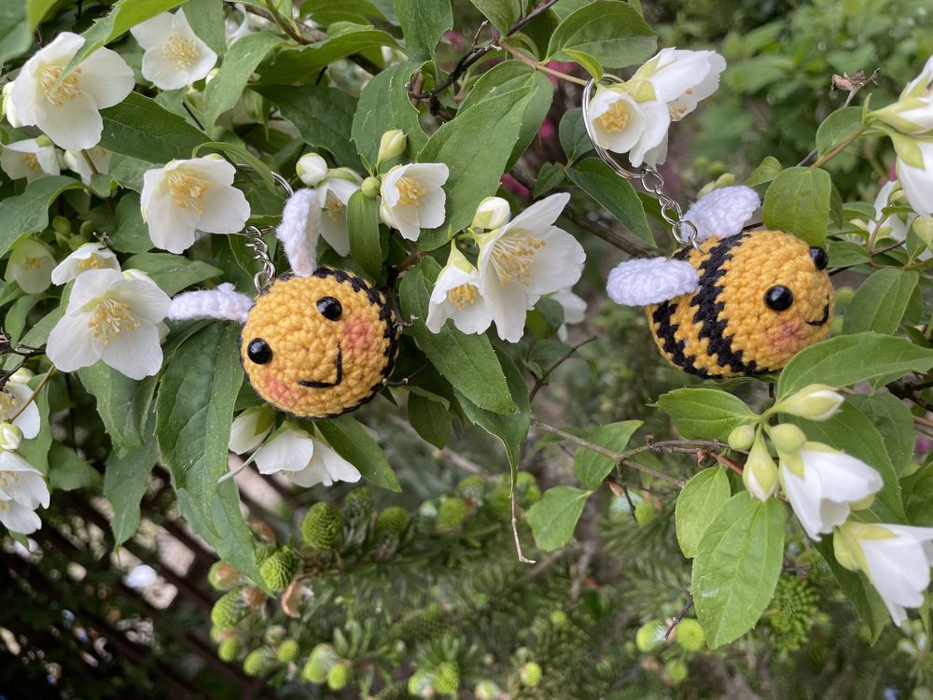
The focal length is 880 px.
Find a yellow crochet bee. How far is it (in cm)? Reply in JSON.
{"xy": [307, 328], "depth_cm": 22.9}
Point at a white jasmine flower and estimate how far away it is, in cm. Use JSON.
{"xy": [527, 264], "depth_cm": 24.8}
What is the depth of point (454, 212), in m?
0.243
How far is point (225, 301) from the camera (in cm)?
24.0
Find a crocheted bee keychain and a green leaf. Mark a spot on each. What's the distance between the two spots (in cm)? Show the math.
Crocheted bee keychain: at (723, 283), depth ≈ 23.7 cm
Green leaf: at (199, 414), depth ≈ 24.8 cm
Difference across the image ≈ 14.9 cm
Depth difference = 24.8 - 23.7 = 1.1 cm
Total distance = sqrt(difference across the image^2 + depth difference^2) = sqrt(14.9^2 + 1.1^2) = 14.9 cm
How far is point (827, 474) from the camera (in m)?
0.202
